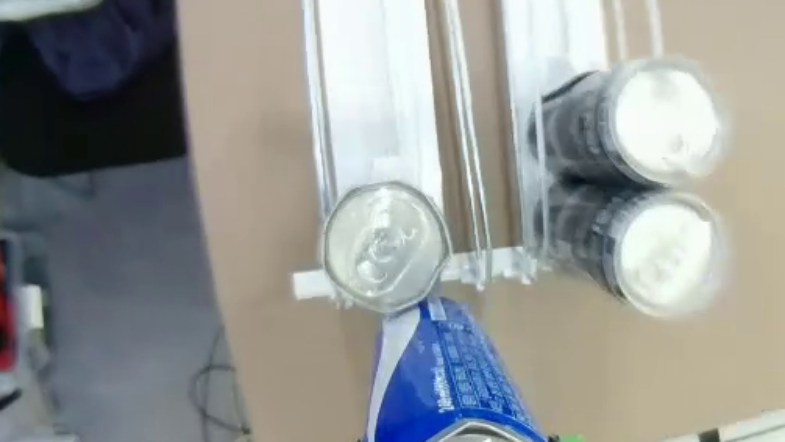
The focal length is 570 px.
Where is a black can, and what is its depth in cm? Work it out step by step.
Pixel: (650, 245)
Opposite edges: (624, 298), (635, 189)
Span in pixels = sqrt((635 - 624)**2 + (298 - 189)**2) = 110 px
Real span ~ 4.7 cm
Depth = focal length * real span / span in pixels = 570 * 4.7 / 110 = 24.4 cm
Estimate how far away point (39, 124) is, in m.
0.75
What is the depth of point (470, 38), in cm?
33.2
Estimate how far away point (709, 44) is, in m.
0.35
